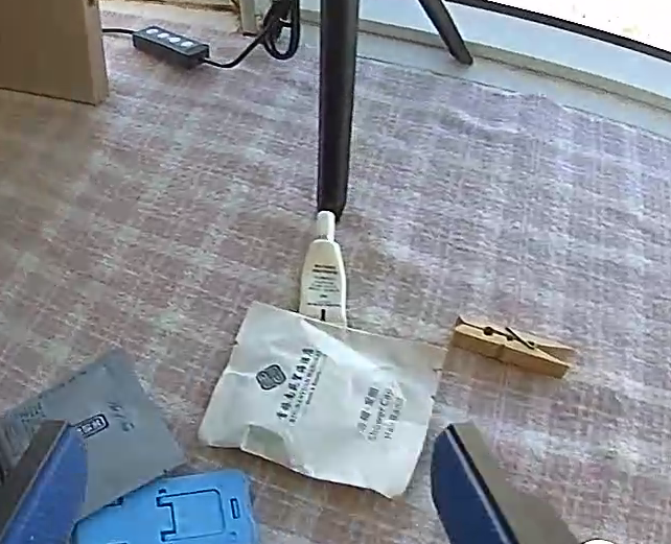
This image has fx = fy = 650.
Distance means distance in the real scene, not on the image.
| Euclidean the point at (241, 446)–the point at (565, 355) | 15.6 cm |
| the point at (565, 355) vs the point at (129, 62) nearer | the point at (565, 355) |
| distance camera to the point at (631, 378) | 29.4 cm |
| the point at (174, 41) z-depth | 42.0 cm |
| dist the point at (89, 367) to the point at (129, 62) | 24.7 cm |
